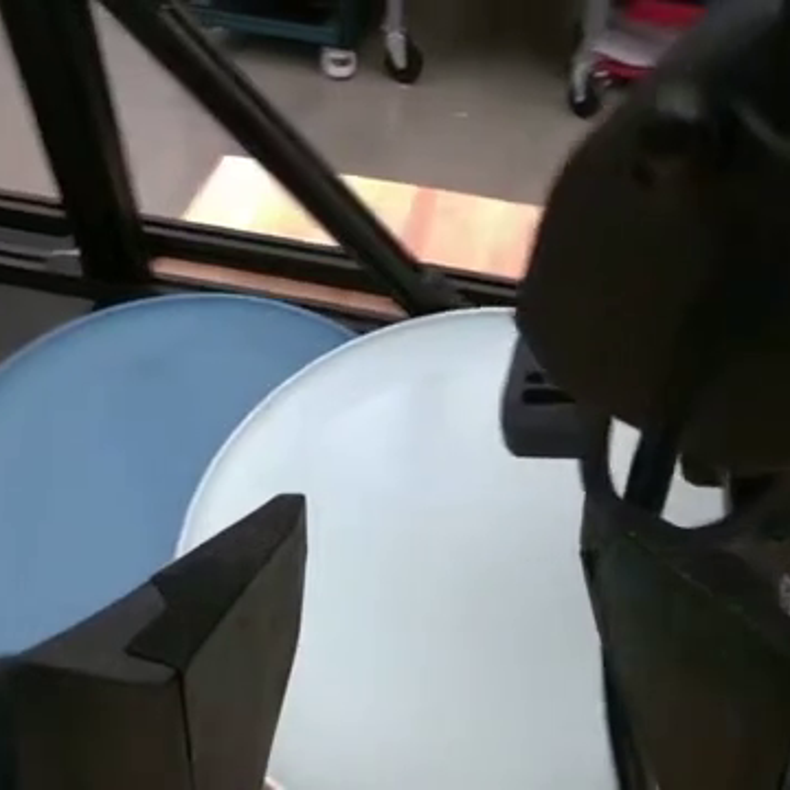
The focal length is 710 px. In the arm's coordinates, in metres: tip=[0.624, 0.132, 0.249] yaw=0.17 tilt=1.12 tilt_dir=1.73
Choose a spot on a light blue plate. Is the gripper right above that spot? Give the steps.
Light blue plate: pixel (75, 448)
Where the gripper would land: below the picture
Gap right in the picture ≈ -0.179 m
Gap up in the picture ≈ 0.196 m
Picture right, in the arm's axes = (cos(yaw), sin(yaw)) = (cos(0.17), sin(0.17)) = (0.986, 0.169)
Picture up, in the arm's axes = (-sin(yaw), cos(yaw)) = (-0.169, 0.986)
Move = gap right · picture right + gap up · picture up = -0.179 · (0.986, 0.169) + 0.196 · (-0.169, 0.986) = (-0.210, 0.163) m
New position = tip + move = (0.624, 0.132) + (-0.210, 0.163) = (0.414, 0.295) m
Length of the move = √((-0.210)² + 0.163²) = 0.266 m
Lined up (within 0.02 m)? 0.266 ≥ 0.02, so no
